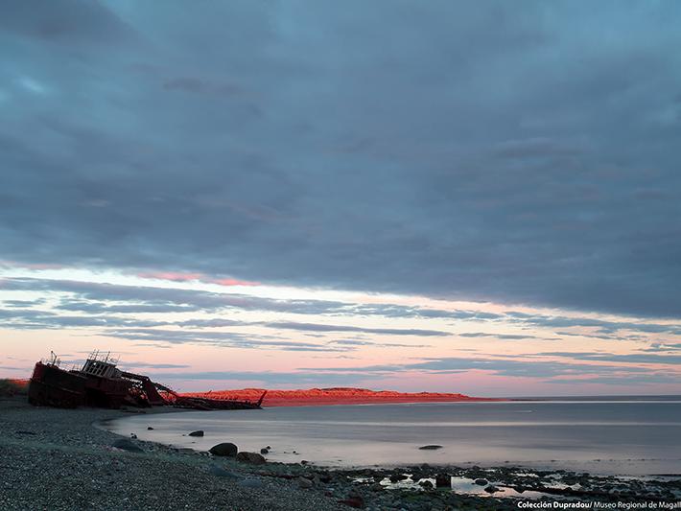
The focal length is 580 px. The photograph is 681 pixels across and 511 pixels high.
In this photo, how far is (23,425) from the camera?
129ft

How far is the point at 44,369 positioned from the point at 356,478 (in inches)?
2081

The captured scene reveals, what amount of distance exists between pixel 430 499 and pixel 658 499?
1039cm

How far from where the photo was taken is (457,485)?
29.9 m

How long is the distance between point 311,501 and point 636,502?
14.8 m

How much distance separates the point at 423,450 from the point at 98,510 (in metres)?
37.9

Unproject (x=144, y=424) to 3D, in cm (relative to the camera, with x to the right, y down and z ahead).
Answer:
(-2208, 1900, 6556)

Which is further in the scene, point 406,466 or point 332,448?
point 332,448

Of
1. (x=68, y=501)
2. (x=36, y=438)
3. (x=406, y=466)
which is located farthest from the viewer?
(x=406, y=466)

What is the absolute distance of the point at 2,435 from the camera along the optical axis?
2747 centimetres

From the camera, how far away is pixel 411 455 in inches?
1759

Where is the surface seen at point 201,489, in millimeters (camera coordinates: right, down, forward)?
(-4431, 7482, 18625)

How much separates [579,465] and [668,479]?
699 centimetres

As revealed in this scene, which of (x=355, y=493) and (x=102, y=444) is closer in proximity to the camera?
(x=355, y=493)

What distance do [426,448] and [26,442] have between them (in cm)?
3350

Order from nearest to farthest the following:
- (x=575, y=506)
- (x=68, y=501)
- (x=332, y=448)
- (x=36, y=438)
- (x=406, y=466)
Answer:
(x=68, y=501), (x=575, y=506), (x=36, y=438), (x=406, y=466), (x=332, y=448)

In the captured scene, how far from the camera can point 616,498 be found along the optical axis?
85.4 ft

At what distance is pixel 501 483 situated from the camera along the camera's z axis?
3042cm

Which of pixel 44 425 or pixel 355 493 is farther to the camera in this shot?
pixel 44 425

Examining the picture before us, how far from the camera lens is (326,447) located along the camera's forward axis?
50.5 m

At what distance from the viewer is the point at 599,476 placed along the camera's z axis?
33531 millimetres

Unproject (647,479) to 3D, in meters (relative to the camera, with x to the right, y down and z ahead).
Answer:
(17.43, 12.73, 33.03)

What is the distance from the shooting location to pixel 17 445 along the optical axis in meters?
22.7
